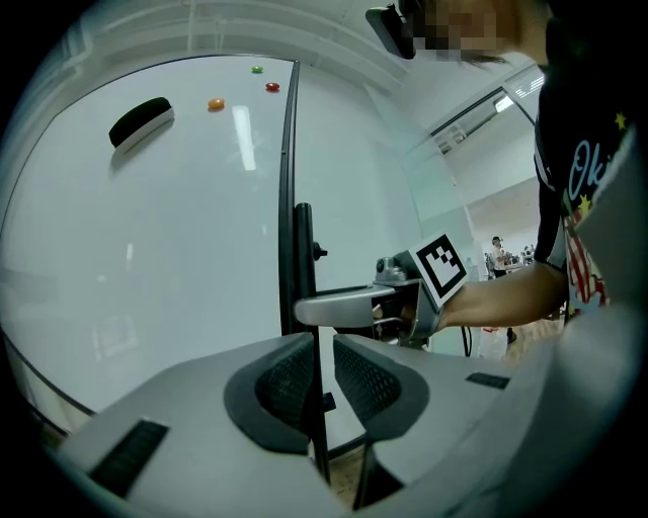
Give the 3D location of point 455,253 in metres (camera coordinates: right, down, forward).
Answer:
(0.146, -0.005, 0.139)

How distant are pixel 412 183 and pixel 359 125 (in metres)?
0.652

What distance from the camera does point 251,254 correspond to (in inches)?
20.46

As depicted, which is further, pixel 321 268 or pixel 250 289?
pixel 321 268

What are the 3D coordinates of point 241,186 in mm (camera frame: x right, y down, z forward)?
(-335, -291, 545)

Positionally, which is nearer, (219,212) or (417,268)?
(417,268)

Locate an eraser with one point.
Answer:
(141, 122)

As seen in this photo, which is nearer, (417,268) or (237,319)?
(417,268)

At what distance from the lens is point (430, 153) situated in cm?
94.3

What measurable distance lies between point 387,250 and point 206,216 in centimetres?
87.1

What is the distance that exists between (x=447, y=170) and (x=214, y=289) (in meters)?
1.626

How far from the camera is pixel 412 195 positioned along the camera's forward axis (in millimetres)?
1055

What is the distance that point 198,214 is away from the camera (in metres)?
0.451

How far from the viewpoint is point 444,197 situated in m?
0.893

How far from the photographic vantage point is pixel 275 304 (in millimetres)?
524

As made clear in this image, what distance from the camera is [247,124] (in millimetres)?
606

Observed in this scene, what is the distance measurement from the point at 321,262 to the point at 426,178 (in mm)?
1077

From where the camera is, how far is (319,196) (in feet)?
2.309
